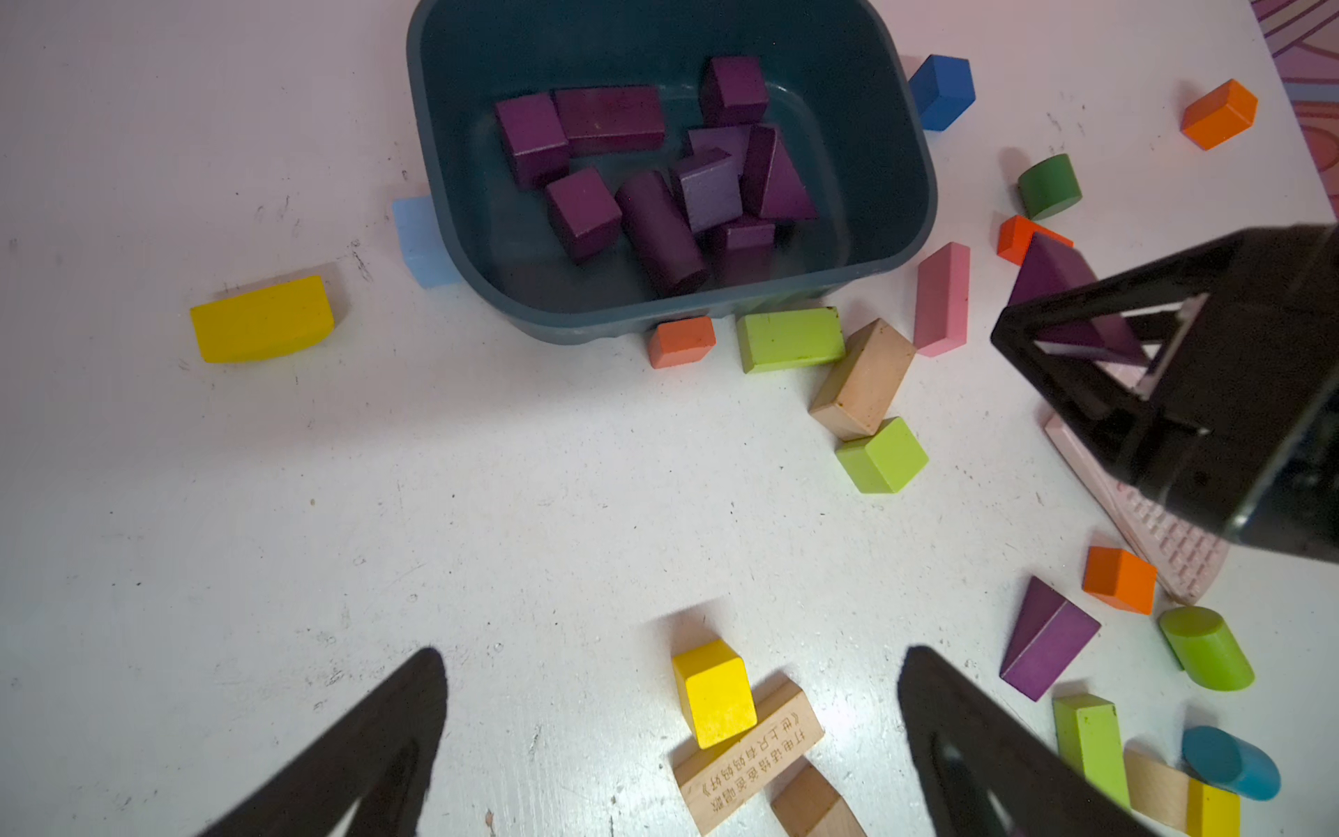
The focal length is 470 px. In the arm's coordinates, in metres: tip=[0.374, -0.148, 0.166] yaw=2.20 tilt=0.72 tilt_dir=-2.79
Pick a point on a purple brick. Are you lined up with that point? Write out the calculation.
Purple brick: at (527, 117)
Going straight down, the gripper lands at: (602, 584)
Error right in the image ≈ -0.047 m
Error up in the image ≈ 0.215 m
Image right, in the arm's axes = (cos(yaw), sin(yaw)) = (cos(2.20), sin(2.20)) = (-0.589, 0.808)
Image up, in the arm's axes = (-sin(yaw), cos(yaw)) = (-0.808, -0.589)
Move = error right · image right + error up · image up = -0.047 · (-0.589, 0.808) + 0.215 · (-0.808, -0.589) = (-0.146, -0.165) m
New position = tip + move = (0.374, -0.148) + (-0.146, -0.165) = (0.228, -0.313) m
Length of the move = √((-0.146)² + (-0.165)²) = 0.220 m
Lined up (within 0.02 m)? 0.220 ≥ 0.02, so no
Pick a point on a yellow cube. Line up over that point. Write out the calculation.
Yellow cube: at (713, 690)
Going straight down, the gripper lands at: (602, 584)
Error right in the image ≈ 0.049 m
Error up in the image ≈ -0.041 m
Image right, in the arm's axes = (cos(yaw), sin(yaw)) = (cos(2.20), sin(2.20)) = (-0.589, 0.808)
Image up, in the arm's axes = (-sin(yaw), cos(yaw)) = (-0.808, -0.589)
Move = error right · image right + error up · image up = 0.049 · (-0.589, 0.808) + (-0.041) · (-0.808, -0.589) = (0.004, 0.064) m
New position = tip + move = (0.374, -0.148) + (0.004, 0.064) = (0.378, -0.084) m
Length of the move = √(0.004² + 0.064²) = 0.064 m
Lined up before the move (within 0.02 m)? 0.064 ≥ 0.02, so no
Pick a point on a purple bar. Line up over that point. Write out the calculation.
Purple bar: at (653, 222)
Going straight down, the gripper lands at: (602, 584)
Error right in the image ≈ 0.018 m
Error up in the image ≈ 0.172 m
Image right, in the arm's axes = (cos(yaw), sin(yaw)) = (cos(2.20), sin(2.20)) = (-0.589, 0.808)
Image up, in the arm's axes = (-sin(yaw), cos(yaw)) = (-0.808, -0.589)
Move = error right · image right + error up · image up = 0.018 · (-0.589, 0.808) + 0.172 · (-0.808, -0.589) = (-0.150, -0.087) m
New position = tip + move = (0.374, -0.148) + (-0.150, -0.087) = (0.224, -0.235) m
Length of the move = √((-0.150)² + (-0.087)²) = 0.173 m
Lined up before the move (within 0.02 m)? 0.173 ≥ 0.02, so no
